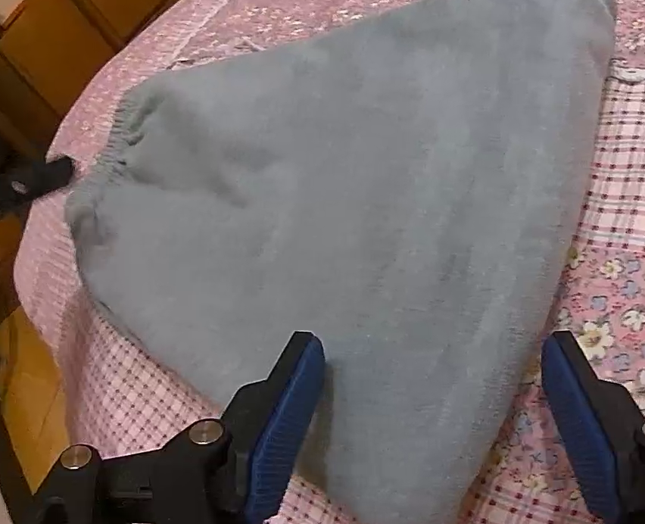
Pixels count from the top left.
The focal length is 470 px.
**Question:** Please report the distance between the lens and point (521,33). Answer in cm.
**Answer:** That's 15.2 centimetres.

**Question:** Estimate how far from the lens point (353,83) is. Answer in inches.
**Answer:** 7.4 inches, roughly.

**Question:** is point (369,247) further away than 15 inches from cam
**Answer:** No

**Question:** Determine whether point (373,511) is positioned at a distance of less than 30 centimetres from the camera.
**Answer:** Yes

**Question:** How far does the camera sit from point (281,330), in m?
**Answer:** Approximately 0.157 metres.

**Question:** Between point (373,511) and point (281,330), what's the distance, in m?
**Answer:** Around 0.067 metres.

